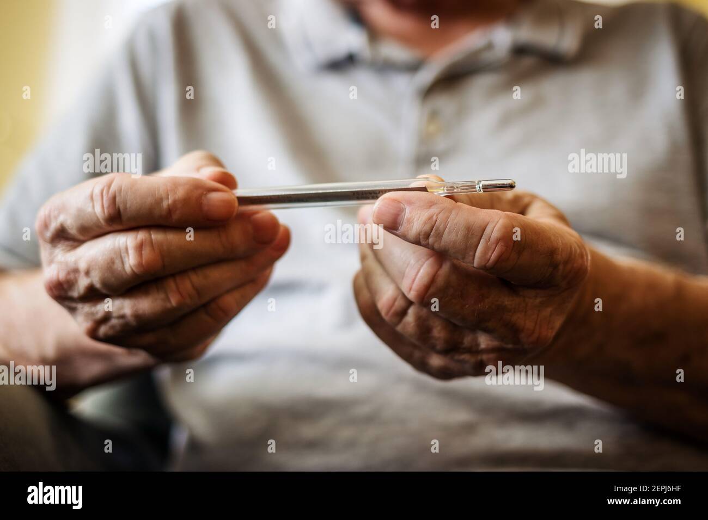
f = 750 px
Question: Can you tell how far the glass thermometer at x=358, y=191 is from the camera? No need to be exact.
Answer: 0.29 metres

